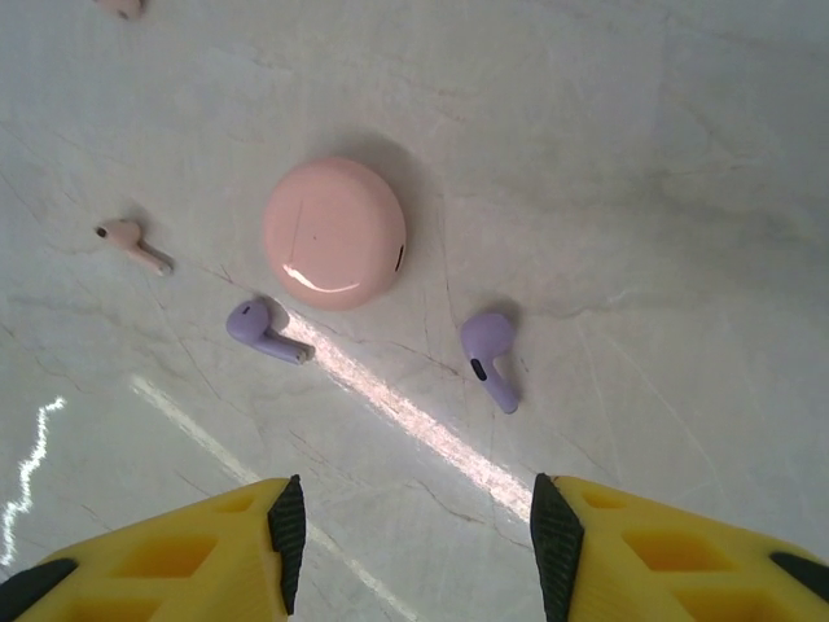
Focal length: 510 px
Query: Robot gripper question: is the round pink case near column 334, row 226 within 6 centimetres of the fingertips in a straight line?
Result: No.
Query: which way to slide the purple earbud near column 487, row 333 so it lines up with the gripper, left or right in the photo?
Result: Left.
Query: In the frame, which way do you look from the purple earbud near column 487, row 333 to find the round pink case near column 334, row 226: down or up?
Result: Up.
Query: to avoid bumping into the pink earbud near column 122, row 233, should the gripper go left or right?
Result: Right.
